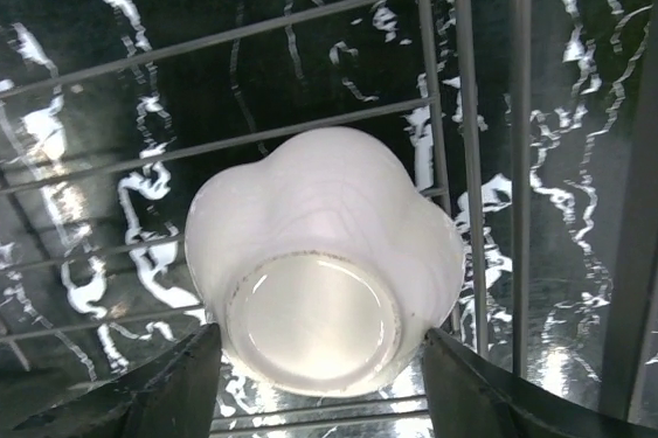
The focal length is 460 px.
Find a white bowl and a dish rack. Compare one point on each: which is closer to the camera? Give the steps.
White bowl: pixel (325, 266), depth ≈ 12.5 cm
Dish rack: pixel (644, 250), depth ≈ 18.3 cm
Depths: 12.5 < 18.3
Answer: white bowl
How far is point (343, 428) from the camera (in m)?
0.245
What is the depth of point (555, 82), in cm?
15.5
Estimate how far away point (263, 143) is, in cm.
17.2
